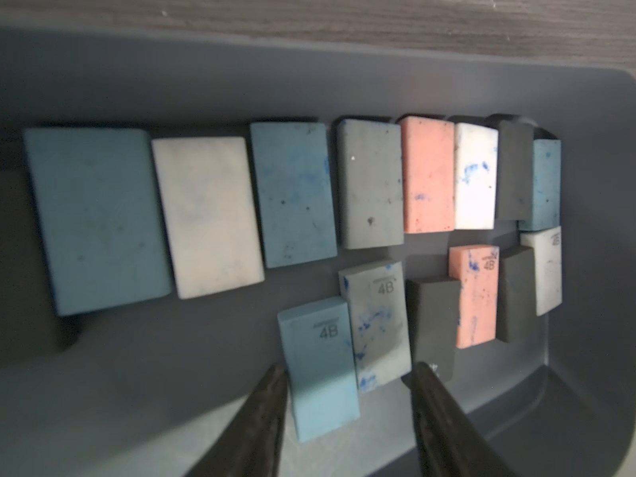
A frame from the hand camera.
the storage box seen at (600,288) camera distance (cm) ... 13.0
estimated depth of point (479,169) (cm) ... 11.3
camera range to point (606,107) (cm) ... 10.8
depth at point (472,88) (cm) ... 8.8
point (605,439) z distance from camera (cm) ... 13.0
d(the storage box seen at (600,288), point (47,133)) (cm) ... 23.2
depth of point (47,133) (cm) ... 7.1
